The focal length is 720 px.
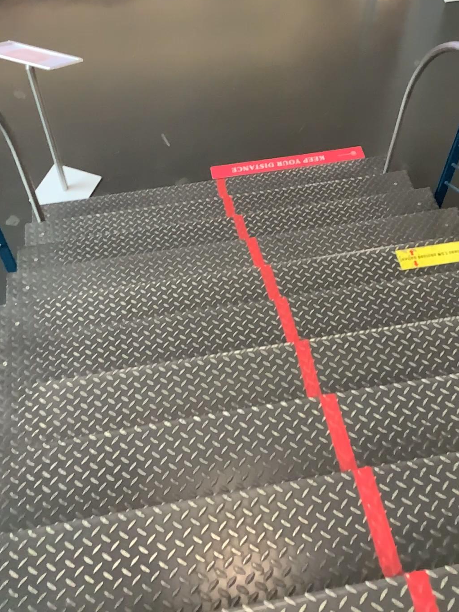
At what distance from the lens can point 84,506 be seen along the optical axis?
1.89m

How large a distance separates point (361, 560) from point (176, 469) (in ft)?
1.83

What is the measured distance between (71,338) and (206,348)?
0.53 meters

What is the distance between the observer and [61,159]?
15.0 ft

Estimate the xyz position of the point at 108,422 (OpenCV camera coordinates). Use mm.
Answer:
(-369, 354, 2216)

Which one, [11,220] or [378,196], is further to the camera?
[11,220]

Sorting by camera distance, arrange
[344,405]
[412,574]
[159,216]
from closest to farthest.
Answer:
[412,574] → [344,405] → [159,216]

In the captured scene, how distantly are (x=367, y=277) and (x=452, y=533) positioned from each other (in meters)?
1.36

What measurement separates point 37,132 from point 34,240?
1.27 meters

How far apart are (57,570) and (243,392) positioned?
2.71ft

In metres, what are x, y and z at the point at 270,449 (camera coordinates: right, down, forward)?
(0.12, 0.41, 2.06)

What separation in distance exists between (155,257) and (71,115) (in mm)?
1928

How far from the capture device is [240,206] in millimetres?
3835

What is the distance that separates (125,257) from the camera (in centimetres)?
335

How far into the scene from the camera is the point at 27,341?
2.71 meters

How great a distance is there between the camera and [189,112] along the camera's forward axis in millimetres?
4796

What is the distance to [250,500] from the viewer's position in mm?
1847

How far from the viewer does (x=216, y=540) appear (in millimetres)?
1763

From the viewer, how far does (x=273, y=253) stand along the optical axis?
318cm

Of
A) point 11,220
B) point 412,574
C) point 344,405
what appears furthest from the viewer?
point 11,220

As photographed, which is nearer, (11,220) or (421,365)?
(421,365)

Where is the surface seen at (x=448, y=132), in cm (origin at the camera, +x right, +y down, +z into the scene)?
(141, -112, 453)
